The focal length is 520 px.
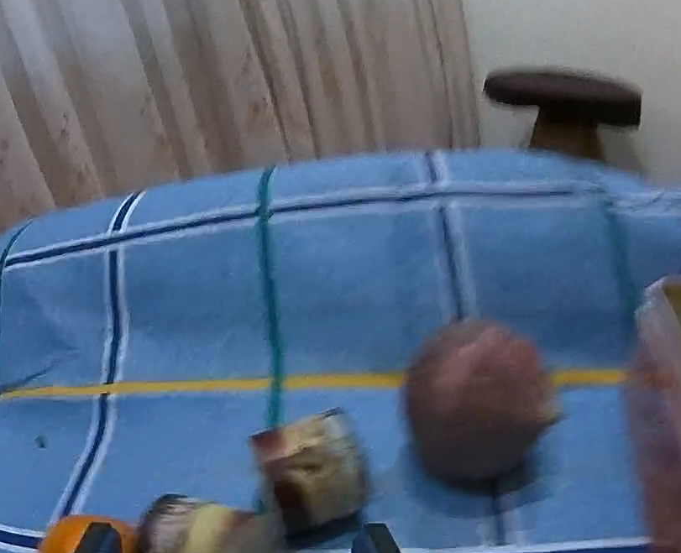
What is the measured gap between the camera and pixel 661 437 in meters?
0.139

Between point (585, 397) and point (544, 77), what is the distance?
196.9 centimetres

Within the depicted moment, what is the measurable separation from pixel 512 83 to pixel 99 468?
1.867 meters

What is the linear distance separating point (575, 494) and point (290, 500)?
0.313ft

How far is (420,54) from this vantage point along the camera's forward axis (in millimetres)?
1855

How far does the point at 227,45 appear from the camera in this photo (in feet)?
3.716

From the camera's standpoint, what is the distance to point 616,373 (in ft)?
0.633

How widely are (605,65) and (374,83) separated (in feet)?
3.722

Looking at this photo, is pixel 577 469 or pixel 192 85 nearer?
pixel 577 469

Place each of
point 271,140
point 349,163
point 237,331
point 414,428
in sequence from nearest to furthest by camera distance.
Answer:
point 414,428
point 237,331
point 349,163
point 271,140

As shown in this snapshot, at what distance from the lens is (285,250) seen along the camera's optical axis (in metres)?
0.224

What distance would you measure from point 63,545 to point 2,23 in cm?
101.4

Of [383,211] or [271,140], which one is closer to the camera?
[383,211]

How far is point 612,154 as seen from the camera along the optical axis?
2.128 meters

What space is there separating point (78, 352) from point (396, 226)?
0.522 ft

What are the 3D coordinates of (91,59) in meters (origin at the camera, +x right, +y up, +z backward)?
(-0.482, 0.486, -0.931)

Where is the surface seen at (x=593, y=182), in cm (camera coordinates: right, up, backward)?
(11.9, 4.9, -22.0)

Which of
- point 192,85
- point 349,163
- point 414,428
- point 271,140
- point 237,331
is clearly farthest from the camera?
point 271,140

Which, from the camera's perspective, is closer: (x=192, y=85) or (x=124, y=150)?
(x=124, y=150)

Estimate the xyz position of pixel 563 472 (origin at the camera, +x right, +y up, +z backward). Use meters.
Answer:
(0.079, -0.061, -0.156)

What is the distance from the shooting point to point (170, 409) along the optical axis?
197 millimetres

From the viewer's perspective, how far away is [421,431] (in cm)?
15.0

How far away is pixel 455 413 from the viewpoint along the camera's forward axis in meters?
0.141
